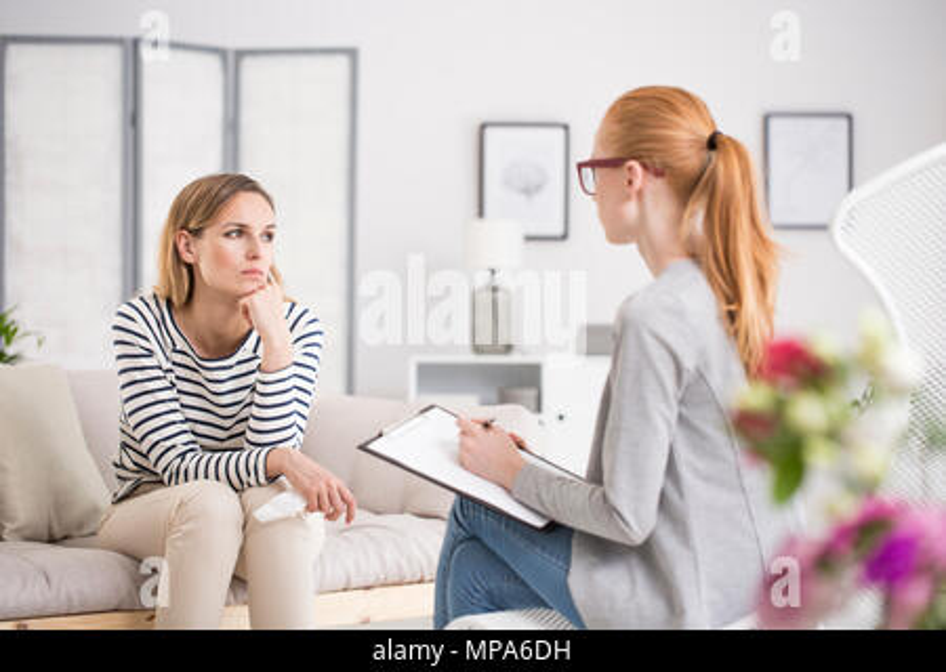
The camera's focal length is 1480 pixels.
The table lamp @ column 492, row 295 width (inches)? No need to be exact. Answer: 6 in
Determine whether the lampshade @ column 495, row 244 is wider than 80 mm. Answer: yes
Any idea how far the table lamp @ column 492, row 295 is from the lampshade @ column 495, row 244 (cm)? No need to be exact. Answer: 20 cm
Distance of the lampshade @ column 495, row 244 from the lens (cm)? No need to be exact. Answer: 484 cm
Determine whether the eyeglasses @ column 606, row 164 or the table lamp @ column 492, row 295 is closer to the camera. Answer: the eyeglasses
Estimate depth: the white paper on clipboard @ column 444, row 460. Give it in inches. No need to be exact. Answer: 81 in
